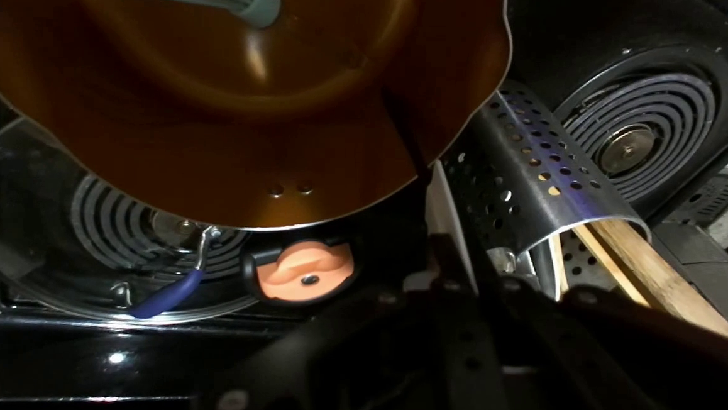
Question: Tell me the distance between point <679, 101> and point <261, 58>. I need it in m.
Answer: approx. 0.414 m

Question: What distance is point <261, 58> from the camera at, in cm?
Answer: approx. 35.5 cm

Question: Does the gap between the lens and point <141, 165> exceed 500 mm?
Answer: no

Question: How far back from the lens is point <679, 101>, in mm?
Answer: approx. 468 mm

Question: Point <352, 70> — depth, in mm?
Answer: approx. 370 mm

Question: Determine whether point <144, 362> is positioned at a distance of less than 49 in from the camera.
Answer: yes

